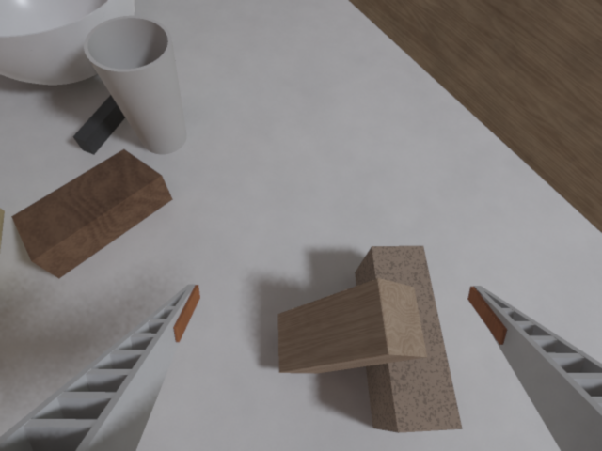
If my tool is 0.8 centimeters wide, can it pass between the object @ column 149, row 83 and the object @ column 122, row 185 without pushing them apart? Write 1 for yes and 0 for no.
1
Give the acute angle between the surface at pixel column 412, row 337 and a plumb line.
around 56 deg
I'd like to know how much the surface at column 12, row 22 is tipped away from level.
around 48 deg
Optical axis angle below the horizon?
around 63 deg
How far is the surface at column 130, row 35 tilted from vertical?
around 5 deg
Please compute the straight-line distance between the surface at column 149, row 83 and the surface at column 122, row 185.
around 9.4 centimeters
